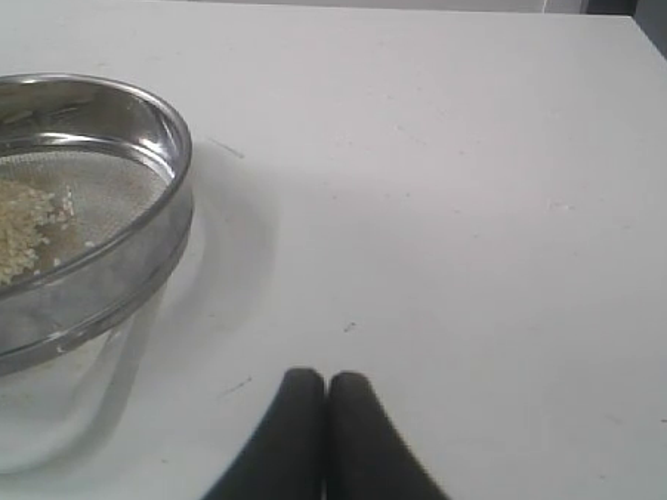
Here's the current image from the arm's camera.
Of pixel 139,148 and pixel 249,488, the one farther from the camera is pixel 139,148.
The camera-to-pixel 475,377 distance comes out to 13 in.
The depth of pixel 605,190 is 18 in.
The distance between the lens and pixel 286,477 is 3 in.
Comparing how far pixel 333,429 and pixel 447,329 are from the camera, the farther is pixel 447,329.
